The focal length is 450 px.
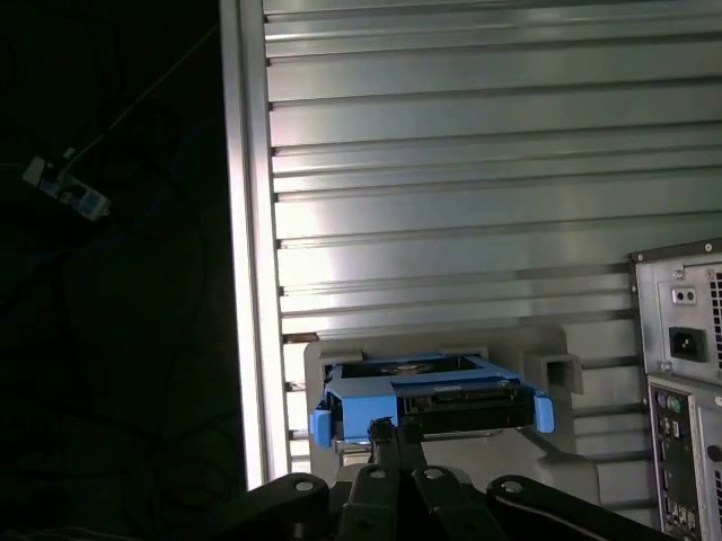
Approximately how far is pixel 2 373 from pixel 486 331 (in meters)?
1.318

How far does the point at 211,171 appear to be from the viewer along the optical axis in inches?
47.69

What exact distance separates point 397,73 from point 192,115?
1.004m

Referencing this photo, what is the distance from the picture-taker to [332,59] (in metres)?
0.385

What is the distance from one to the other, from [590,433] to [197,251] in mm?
1058

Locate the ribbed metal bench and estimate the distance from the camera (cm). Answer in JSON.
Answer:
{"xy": [451, 169], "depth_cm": 38.1}

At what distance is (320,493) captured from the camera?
0.105 metres

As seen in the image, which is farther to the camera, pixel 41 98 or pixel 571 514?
pixel 41 98

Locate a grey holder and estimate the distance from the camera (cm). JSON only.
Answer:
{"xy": [542, 361], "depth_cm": 32.9}

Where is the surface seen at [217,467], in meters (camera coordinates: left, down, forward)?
(0.379, 0.506, 1.170)

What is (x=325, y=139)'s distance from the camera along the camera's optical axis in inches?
14.99

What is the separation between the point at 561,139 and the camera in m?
0.384

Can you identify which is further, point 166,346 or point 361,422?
point 166,346

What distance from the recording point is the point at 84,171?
119.4cm

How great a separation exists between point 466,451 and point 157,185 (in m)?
1.131

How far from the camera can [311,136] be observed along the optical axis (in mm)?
381

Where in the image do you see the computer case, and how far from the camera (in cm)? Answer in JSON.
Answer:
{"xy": [681, 383], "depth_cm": 32.6}

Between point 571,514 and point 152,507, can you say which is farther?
point 152,507

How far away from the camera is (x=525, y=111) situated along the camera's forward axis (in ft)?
1.263

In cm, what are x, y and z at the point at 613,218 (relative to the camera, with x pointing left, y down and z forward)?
(-21.7, -5.0, 38.1)
